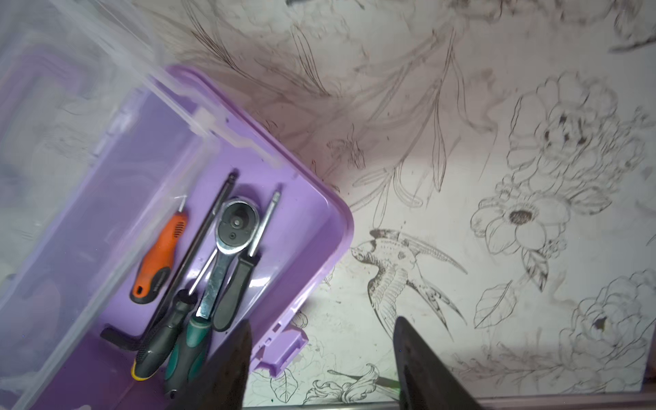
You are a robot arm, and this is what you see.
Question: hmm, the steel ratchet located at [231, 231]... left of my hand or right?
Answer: Left

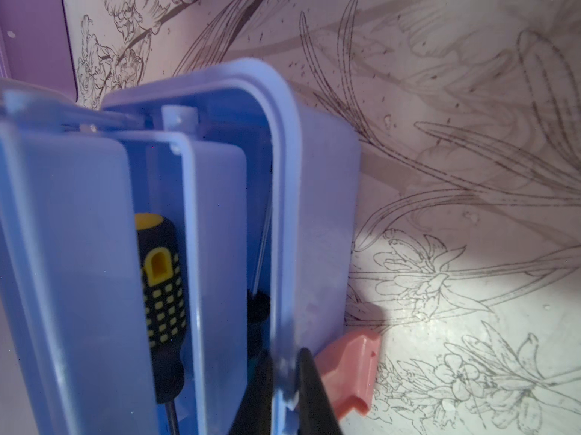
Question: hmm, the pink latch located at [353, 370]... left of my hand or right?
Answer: Right

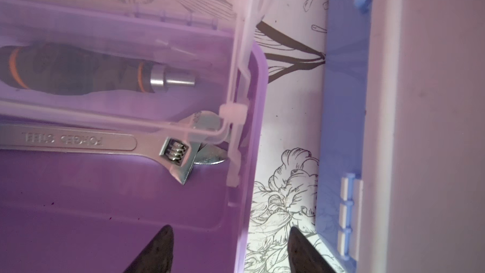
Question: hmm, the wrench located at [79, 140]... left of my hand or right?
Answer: Left

